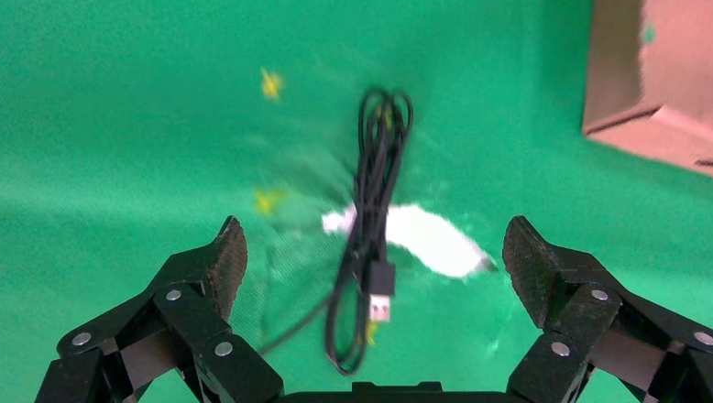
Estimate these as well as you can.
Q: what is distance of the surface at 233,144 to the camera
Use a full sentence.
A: In this image, the depth of the surface at 233,144 is roughly 23.5 centimeters.
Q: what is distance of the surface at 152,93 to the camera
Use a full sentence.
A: In this image, the depth of the surface at 152,93 is roughly 22.7 centimeters.
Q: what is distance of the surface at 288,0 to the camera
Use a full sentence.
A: In this image, the depth of the surface at 288,0 is roughly 25.7 centimeters.
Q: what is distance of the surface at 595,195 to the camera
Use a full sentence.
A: In this image, the depth of the surface at 595,195 is roughly 30.0 centimeters.
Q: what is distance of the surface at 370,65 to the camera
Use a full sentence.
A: In this image, the depth of the surface at 370,65 is roughly 26.6 centimeters.
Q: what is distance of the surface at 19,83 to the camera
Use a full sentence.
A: In this image, the depth of the surface at 19,83 is roughly 21.0 centimeters.
